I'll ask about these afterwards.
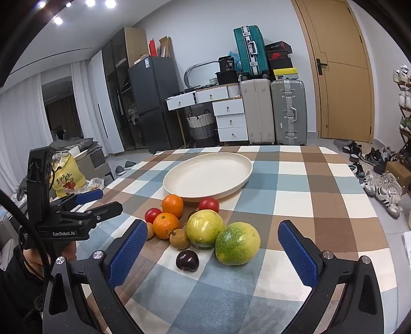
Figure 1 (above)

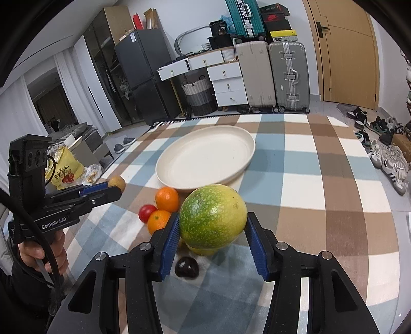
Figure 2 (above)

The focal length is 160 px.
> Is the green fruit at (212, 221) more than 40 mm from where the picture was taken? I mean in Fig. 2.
yes
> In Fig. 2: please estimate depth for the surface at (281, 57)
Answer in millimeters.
1083 mm
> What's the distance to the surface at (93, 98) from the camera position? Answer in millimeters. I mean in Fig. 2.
2511 mm
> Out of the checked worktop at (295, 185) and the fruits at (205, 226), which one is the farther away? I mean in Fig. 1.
the checked worktop
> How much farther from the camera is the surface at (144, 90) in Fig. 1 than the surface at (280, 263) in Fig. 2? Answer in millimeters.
1952 mm
